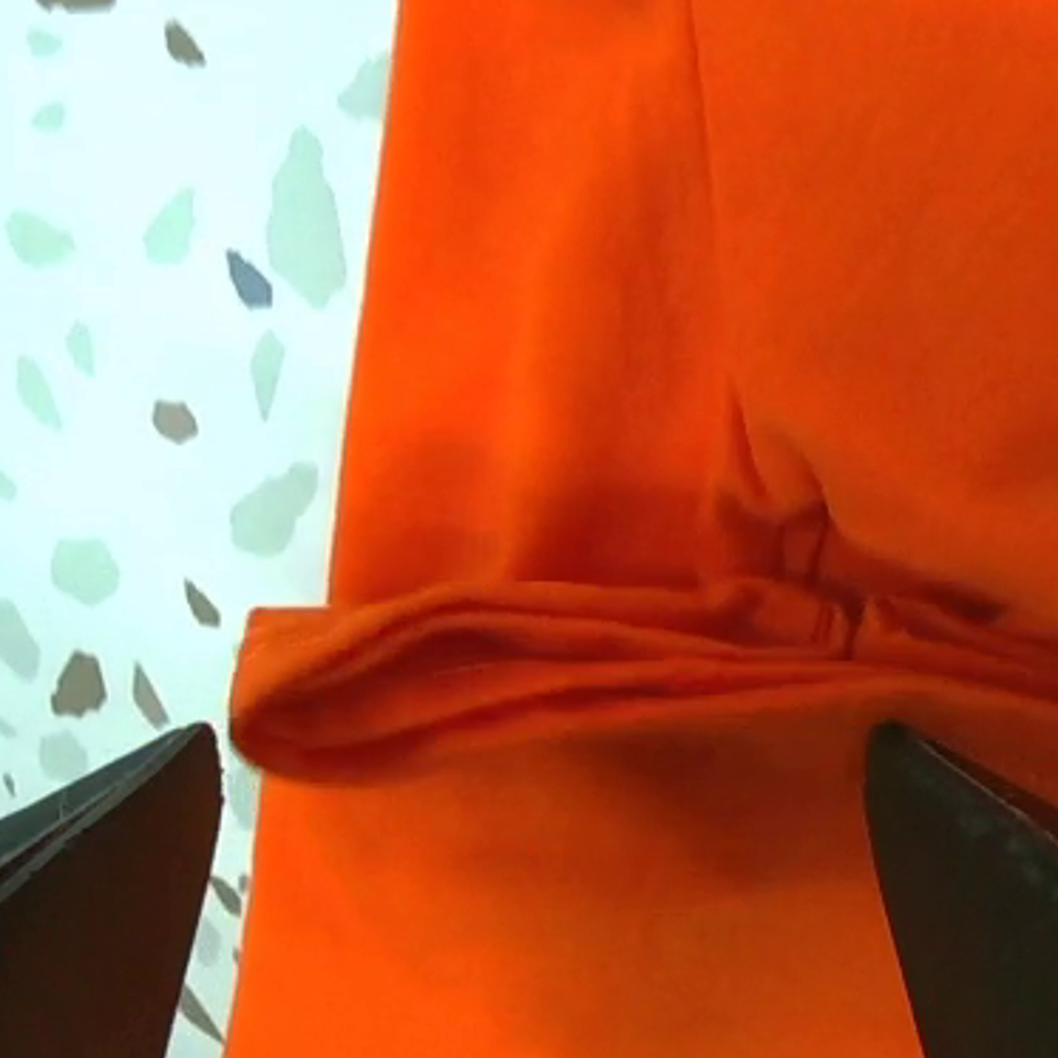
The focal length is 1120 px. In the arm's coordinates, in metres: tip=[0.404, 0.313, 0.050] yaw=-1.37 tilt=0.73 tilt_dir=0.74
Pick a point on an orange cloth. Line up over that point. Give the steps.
Orange cloth: at (897, 319)
Spot straight below the gripper: (546, 750)
Gap right in the picture ≈ 0.041 m
Gap up in the picture ≈ 0.056 m
Picture right, in the arm's axes = (cos(yaw), sin(yaw)) = (cos(-1.37), sin(-1.37)) = (0.199, -0.980)
Picture up, in the arm's axes = (-sin(yaw), cos(yaw)) = (0.980, 0.199)
Move = gap right · picture right + gap up · picture up = 0.041 · (0.199, -0.980) + 0.056 · (0.980, 0.199) = (0.063, -0.029) m
Goal = tip + move = (0.404, 0.313) + (0.063, -0.029) = (0.467, 0.284) m
Distance to move = √(0.063² + (-0.029)²) = 0.069 m
Lined up to begin with (within 0.02 m)? 0.069 ≥ 0.02, so no
